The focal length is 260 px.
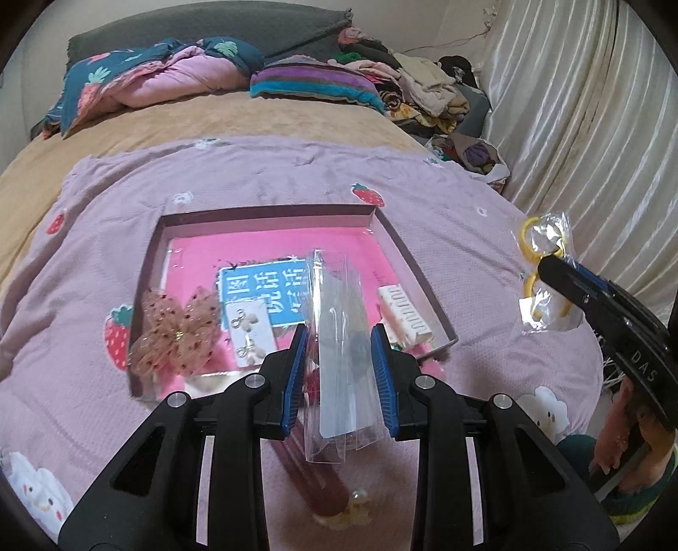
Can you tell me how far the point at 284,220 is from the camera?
1.107ft

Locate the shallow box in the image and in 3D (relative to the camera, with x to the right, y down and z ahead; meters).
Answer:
[398, 242], at (0.078, -0.036, 0.331)

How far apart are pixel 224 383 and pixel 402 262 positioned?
0.804 ft

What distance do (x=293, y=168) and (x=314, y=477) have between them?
0.464m

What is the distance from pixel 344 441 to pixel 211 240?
0.287 meters

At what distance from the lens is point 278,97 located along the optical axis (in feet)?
2.908

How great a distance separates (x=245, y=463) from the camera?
4.5cm

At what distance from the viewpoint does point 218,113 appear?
659 millimetres

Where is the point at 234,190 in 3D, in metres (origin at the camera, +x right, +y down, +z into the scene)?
(-0.163, -0.125, 0.371)

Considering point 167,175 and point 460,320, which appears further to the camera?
point 167,175

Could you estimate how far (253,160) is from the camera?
0.448m

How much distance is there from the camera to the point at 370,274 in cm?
32.4

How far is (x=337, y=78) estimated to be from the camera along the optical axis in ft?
2.997

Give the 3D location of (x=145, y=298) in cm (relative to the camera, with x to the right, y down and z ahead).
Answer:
(-18.5, 2.7, 20.0)

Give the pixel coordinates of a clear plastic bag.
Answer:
[343,348]

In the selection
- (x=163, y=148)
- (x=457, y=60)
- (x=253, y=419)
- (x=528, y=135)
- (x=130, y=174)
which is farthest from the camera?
(x=457, y=60)

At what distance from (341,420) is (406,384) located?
0.038 m

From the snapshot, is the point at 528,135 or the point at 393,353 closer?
the point at 393,353

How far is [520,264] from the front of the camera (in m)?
0.406
